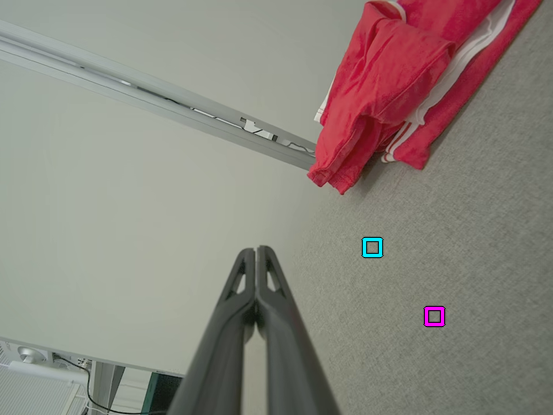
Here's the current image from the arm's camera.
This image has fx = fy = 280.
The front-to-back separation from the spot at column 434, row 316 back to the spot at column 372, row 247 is 8.1 centimeters.
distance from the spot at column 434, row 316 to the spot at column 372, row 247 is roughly 8.7 centimeters
